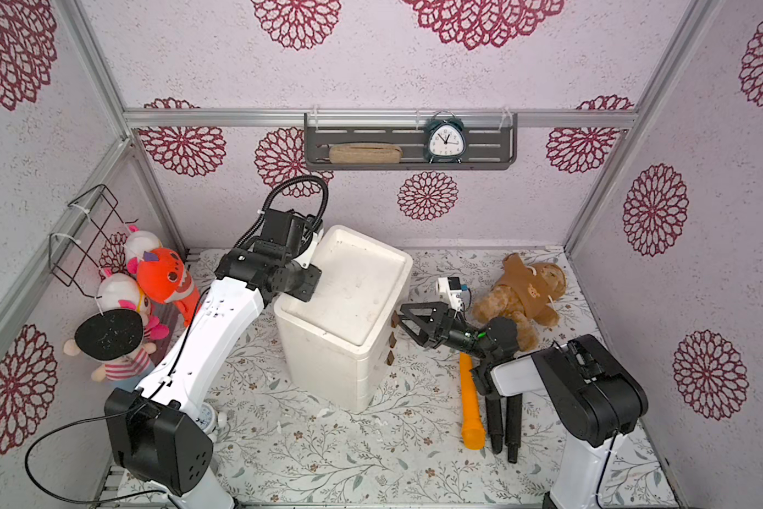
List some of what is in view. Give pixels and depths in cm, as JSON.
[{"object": "white plastic drawer cabinet", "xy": [337, 344], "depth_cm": 73.4}]
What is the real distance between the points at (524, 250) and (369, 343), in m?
0.73
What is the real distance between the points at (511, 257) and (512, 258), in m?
0.003
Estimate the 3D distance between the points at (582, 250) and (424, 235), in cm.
47.7
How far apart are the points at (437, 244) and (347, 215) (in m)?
0.30
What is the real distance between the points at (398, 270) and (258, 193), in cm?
50.5
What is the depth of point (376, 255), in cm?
89.2
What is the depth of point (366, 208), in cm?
118.6
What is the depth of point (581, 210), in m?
1.18
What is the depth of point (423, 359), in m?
1.00
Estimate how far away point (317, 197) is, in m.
1.15
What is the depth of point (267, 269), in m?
0.55
